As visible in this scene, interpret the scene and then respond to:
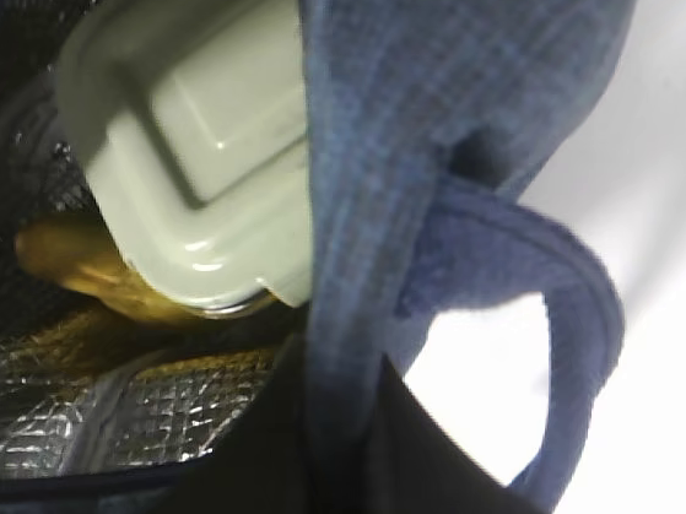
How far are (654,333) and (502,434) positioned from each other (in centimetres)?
7.0

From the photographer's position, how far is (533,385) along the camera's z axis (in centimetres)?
24.0

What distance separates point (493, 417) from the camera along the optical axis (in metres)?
0.247

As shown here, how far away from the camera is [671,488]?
0.224 metres

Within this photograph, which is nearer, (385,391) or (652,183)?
(385,391)

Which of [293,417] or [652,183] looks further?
[652,183]

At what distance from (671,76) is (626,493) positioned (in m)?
0.152

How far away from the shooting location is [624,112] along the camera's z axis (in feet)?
0.704

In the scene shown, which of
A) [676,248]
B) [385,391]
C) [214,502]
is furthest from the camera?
[676,248]

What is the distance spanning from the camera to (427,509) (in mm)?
66

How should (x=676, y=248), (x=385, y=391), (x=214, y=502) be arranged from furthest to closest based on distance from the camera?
(x=676, y=248) > (x=385, y=391) > (x=214, y=502)

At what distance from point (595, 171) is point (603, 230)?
22mm

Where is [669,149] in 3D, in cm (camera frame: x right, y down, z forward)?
(11.2, -3.7, 21.0)

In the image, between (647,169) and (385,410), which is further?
(647,169)

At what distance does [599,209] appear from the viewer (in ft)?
0.725

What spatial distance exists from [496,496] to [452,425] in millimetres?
192

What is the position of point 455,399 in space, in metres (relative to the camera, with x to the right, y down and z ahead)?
(0.047, 0.059, 0.252)

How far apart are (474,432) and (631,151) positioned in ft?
0.409

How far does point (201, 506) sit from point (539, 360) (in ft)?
0.639

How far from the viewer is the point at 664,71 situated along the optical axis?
0.682 feet

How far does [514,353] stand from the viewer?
241 mm

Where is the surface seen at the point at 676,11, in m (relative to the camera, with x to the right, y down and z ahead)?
(0.112, -0.083, 0.204)

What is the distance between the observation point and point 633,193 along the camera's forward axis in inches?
8.50
